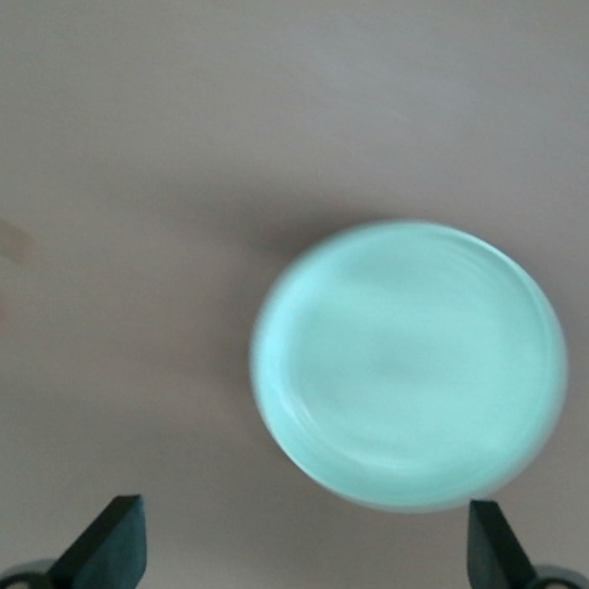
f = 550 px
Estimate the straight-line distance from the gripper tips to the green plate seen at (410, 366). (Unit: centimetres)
21.6

